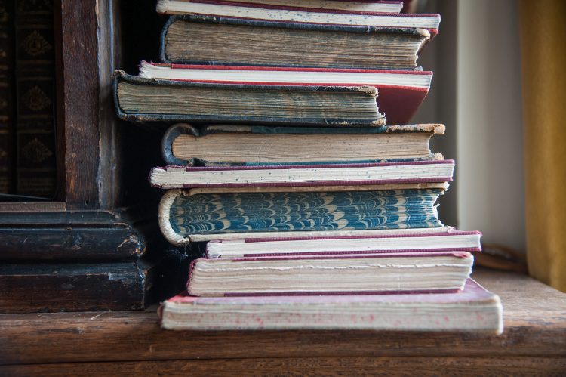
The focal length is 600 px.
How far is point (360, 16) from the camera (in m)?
0.342
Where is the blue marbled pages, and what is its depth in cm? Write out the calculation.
Location: (304, 211)
Endpoints: (170, 214), (433, 207)
Size in pixels = √((433 − 170)² + (214 − 207)²) = 263 px
Physical size ≈ 14.1 cm
Depth = focal length × physical size ÷ size in pixels = 600 × 14.1 ÷ 263 = 32.2 cm
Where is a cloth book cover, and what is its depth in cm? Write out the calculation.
Location: (339, 312)
Endpoints: (158, 312), (499, 312)
Size in pixels = 499 − 158 = 341 px
Physical size ≈ 15.8 cm
Depth = focal length × physical size ÷ size in pixels = 600 × 15.8 ÷ 341 = 27.8 cm
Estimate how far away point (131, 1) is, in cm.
35.6
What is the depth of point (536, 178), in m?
0.408
